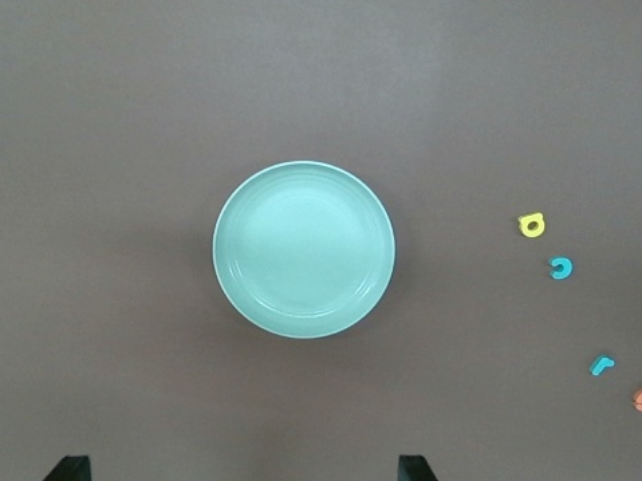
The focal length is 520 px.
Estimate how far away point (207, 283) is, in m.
0.609
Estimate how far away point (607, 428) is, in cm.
62.0
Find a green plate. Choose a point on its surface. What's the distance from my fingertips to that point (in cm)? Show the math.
Where the fingertips would meet: pixel (246, 466), depth ≈ 16.4 cm
Green plate: pixel (303, 240), depth ≈ 58.4 cm
Ahead = object depth − fingertip depth = 58.4 − 16.4 = 42.0 cm
Right of the fingertips ≈ 3.8 cm
Down from the fingertips ≈ -9.5 cm
Distance = √(ahead² + right² + down²) = √(42.0² + 3.8² + (-9.5)²) = 43.2 cm
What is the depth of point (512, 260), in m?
0.578
